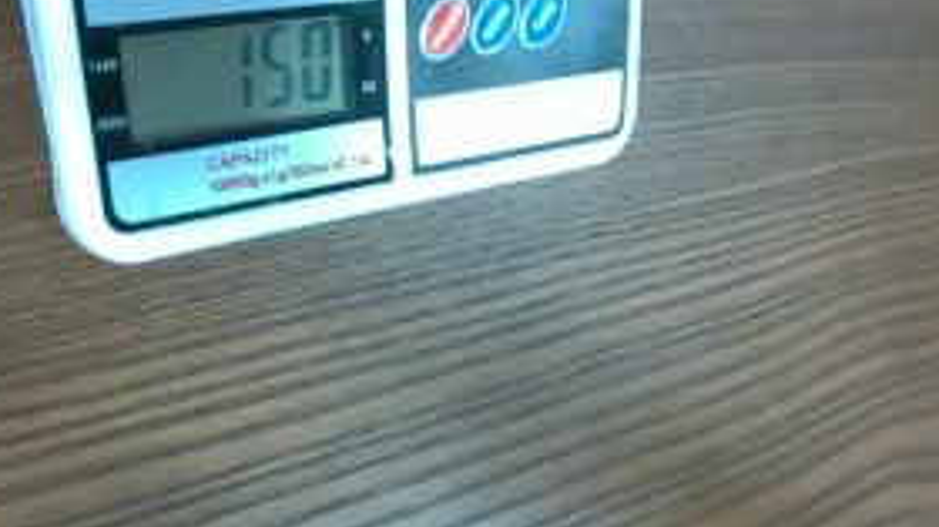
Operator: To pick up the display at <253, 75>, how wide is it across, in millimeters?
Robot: 19 mm.
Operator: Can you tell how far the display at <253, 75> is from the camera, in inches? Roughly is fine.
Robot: 8 in.
